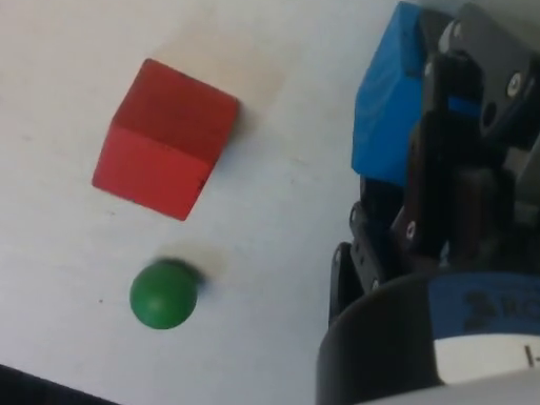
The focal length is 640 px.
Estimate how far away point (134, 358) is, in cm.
54.9
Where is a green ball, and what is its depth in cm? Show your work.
Pixel: (164, 289)
Opposite edges: (159, 328), (168, 260)
Size in the image = sqrt((168 - 159)^2 + (328 - 260)^2) = 69 px
Physical size ≈ 4.4 cm
Distance from the camera = focal length * physical size / size in the image = 640 * 4.4 / 69 = 40.8 cm
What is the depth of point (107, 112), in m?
0.34
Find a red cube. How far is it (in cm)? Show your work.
Pixel: (172, 124)
Opposite edges: (136, 203), (193, 78)
Size in the image = sqrt((193 - 136)^2 + (203 - 78)^2) = 137 px
Physical size ≈ 6.7 cm
Distance from the camera = focal length * physical size / size in the image = 640 * 6.7 / 137 = 31.3 cm
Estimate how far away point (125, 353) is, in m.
0.54
